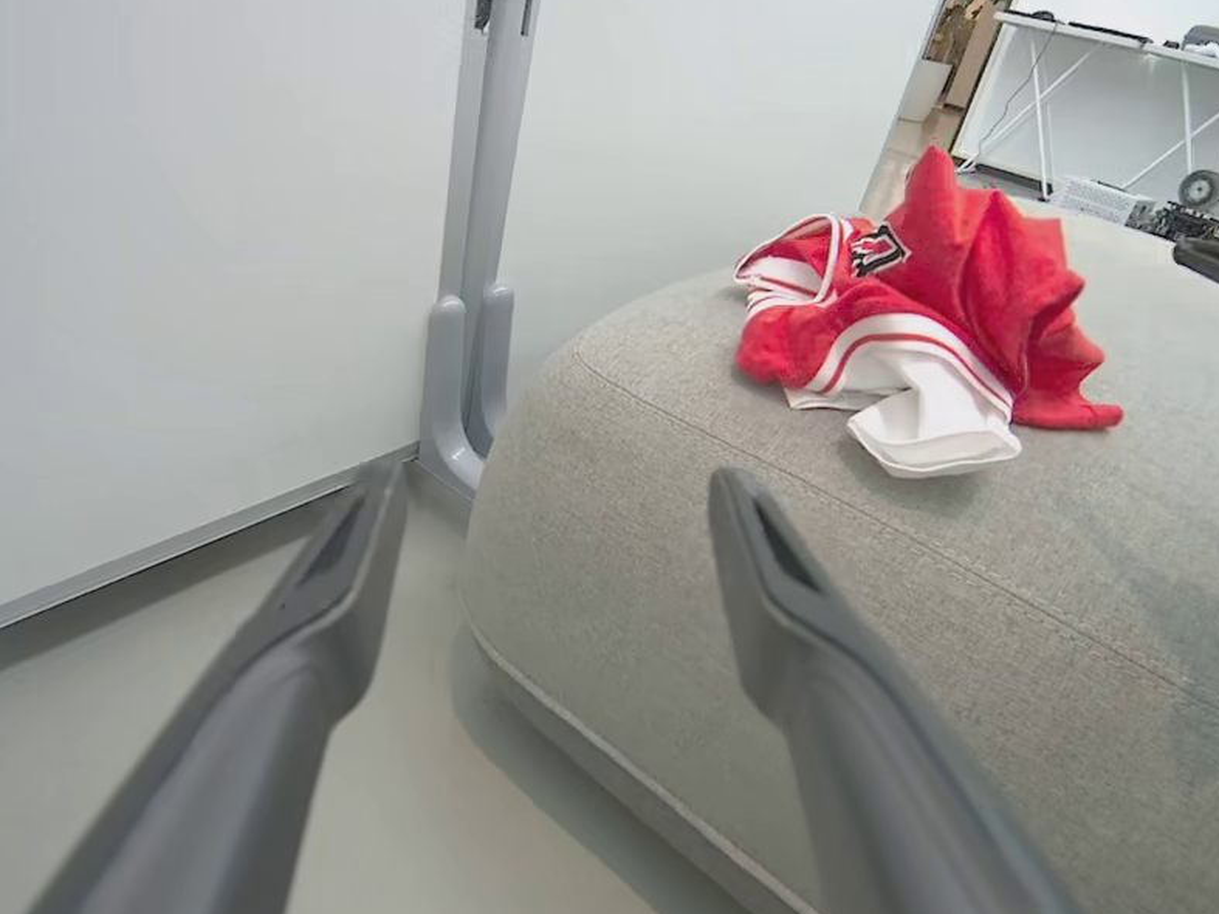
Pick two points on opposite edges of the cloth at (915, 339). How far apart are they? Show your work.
Physical size ≈ 12.7 cm
Opposite edges: (878, 224), (959, 471)
Size in the image = √((959 − 878)² + (471 − 224)²) = 260 px
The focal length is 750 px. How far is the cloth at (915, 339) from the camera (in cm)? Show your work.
Depth = focal length × physical size ÷ size in the image = 750 × 12.7 ÷ 260 = 36.6 cm
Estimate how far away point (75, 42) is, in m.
0.404
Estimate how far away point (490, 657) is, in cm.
53.2
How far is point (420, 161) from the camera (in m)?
0.620
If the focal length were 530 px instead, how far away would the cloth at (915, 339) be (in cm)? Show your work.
Depth = focal length × physical size ÷ size in the image = 530 × 12.7 ÷ 260 = 25.9 cm
